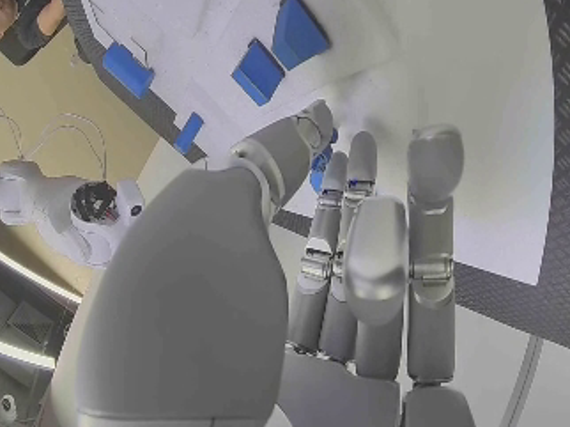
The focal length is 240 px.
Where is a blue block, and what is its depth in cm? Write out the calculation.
Position in the image: (300, 36)
Opposite edges: (278, 14), (311, 58)
Apparent span = √((311 - 278)² + (58 - 14)²) = 55 px
Physical span ≈ 1.9 cm
Depth = focal length × physical span / apparent span = 240 × 1.9 / 55 = 8.3 cm
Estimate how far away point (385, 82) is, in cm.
9.4
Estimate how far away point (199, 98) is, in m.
0.219
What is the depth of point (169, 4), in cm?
12.3
